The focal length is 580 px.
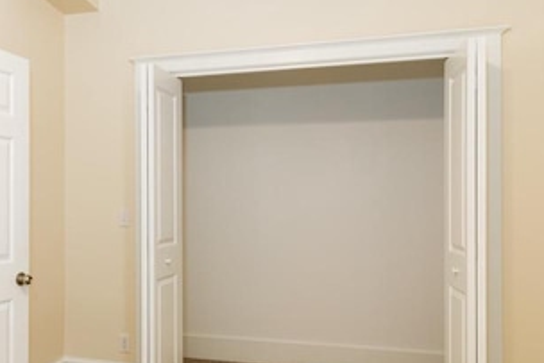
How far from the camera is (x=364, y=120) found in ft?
16.7

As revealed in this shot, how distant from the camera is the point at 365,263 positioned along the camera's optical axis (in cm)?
500

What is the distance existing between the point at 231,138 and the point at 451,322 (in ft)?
8.24

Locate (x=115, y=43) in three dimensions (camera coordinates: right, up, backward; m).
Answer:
(-1.11, 0.97, -4.05)

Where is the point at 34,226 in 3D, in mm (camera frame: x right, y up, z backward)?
(-1564, -287, -3592)

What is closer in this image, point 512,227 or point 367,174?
point 512,227

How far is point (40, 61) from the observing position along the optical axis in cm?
371

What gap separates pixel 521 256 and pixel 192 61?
2324 millimetres

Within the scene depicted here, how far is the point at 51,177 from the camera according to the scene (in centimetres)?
383

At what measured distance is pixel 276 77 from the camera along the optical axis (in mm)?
4590

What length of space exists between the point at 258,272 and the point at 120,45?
226 cm

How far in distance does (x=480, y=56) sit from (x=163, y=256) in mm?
2058

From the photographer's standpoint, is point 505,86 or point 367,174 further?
point 367,174

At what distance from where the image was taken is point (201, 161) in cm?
528

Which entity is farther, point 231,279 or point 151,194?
point 231,279

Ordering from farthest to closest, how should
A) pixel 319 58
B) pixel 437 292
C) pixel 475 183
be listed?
pixel 437 292, pixel 319 58, pixel 475 183

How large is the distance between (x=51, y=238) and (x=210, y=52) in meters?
1.67

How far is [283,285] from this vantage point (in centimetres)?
506

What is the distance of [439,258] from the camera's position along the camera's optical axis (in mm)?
4923

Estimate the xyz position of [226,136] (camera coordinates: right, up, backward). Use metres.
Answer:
(-0.43, 0.39, -5.26)

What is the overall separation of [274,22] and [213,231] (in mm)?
2029

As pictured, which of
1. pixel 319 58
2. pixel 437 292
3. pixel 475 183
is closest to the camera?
pixel 475 183

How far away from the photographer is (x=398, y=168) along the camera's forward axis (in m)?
5.03
